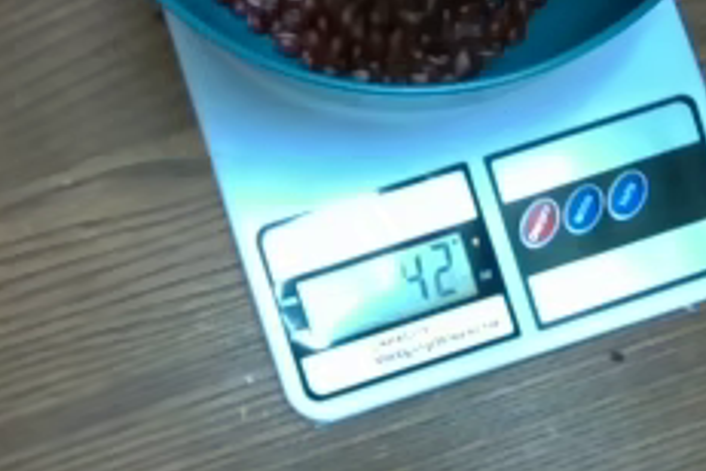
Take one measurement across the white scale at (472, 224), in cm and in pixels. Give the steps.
True size ≈ 15.0 cm
Opposite edges: (233, 226), (700, 81)
Size in pixels = sqrt((700 - 233)^2 + (226 - 81)^2) = 489 px
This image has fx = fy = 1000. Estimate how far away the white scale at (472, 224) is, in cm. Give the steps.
Distance = focal length * true size / size in pixels = 1000 * 15.0 / 489 = 30.7 cm
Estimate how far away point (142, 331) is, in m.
0.317
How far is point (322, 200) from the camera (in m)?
0.301
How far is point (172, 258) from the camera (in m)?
0.320
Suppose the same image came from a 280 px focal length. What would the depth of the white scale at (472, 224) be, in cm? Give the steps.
Distance = focal length * true size / size in pixels = 280 * 15.0 / 489 = 8.6 cm
